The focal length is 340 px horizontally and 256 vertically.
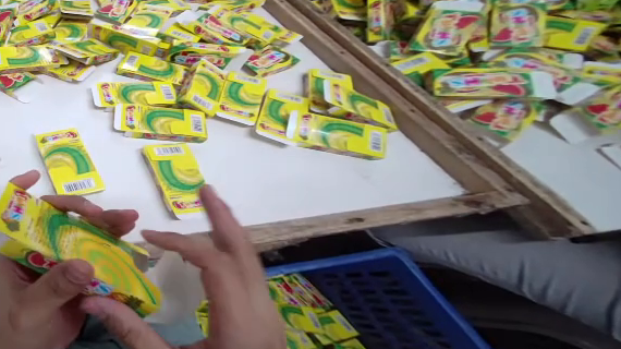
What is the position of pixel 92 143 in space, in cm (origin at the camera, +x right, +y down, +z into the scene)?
(-21.6, -3.8, 39.8)

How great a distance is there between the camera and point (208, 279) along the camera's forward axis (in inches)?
7.51

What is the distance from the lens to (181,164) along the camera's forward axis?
1.429 ft

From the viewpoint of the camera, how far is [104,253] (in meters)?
0.186

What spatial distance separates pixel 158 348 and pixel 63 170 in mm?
251

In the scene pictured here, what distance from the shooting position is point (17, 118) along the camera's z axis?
34.9 centimetres

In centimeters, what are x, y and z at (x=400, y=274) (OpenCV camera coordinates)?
(13.9, 24.1, 95.9)

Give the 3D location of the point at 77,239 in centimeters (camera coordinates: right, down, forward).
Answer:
(-10.3, 5.5, 17.5)

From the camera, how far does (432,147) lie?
2.276 ft

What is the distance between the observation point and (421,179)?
25.73 inches

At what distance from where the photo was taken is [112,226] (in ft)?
0.692

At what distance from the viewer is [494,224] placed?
0.891 metres

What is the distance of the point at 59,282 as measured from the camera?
15.3 cm
